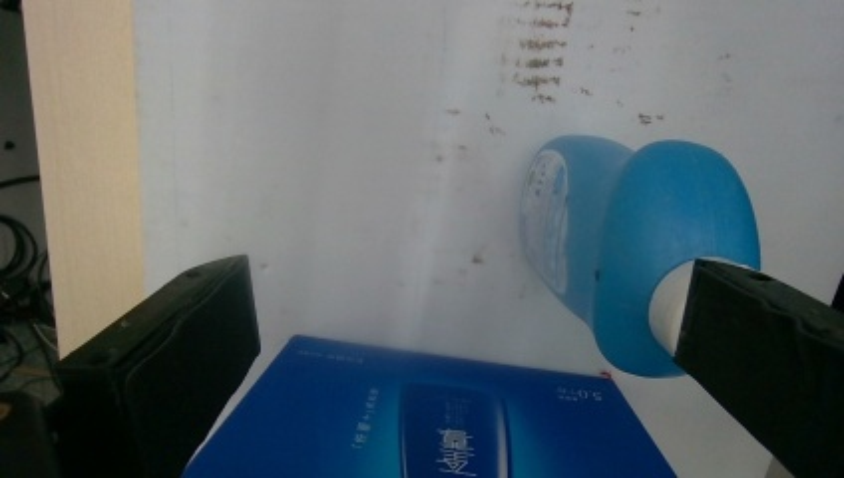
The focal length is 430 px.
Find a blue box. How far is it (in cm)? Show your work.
Location: (353, 411)
Endpoints: (237, 407), (628, 407)
Size in pixels = 628 - 237 = 391 px
Real size ≈ 24.8 cm
Distance = focal length · real size / size in pixels = 430 · 24.8 / 391 = 27.3 cm
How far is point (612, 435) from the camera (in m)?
0.259
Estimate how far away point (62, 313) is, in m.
0.337
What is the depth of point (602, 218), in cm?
16.0
